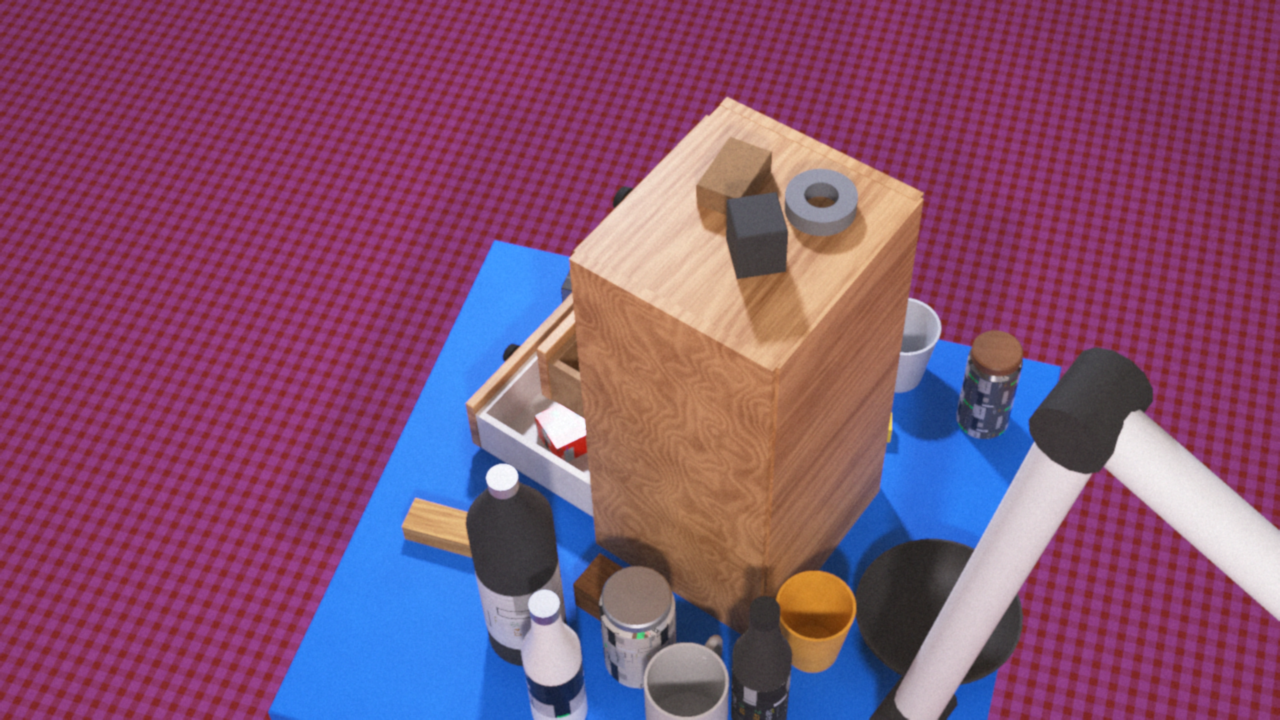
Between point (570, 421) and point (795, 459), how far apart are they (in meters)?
0.424

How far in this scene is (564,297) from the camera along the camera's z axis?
2.176m

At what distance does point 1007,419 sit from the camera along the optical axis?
2031 millimetres

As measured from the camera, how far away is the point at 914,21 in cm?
370.9

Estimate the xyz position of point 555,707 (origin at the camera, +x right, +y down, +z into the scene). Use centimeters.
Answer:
(-8.8, 36.0, 178.6)

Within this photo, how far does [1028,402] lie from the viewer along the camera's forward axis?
2.081m

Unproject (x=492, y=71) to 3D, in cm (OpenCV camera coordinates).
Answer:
(-31.3, -61.2, 365.4)

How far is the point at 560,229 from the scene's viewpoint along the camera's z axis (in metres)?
3.379

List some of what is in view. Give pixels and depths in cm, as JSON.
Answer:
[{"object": "cup", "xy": [815, 618], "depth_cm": 189.4}, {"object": "mug", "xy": [687, 683], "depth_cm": 184.2}]

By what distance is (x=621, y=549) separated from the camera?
6.388 ft

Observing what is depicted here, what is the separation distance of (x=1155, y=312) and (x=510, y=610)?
1.830m

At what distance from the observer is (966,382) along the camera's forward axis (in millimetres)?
1993

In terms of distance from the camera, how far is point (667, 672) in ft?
5.939

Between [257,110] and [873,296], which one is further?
[257,110]

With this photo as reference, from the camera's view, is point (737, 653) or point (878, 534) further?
point (878, 534)

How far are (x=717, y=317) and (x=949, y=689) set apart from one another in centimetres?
39.2

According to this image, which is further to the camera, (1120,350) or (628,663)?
(1120,350)

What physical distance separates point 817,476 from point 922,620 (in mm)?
257
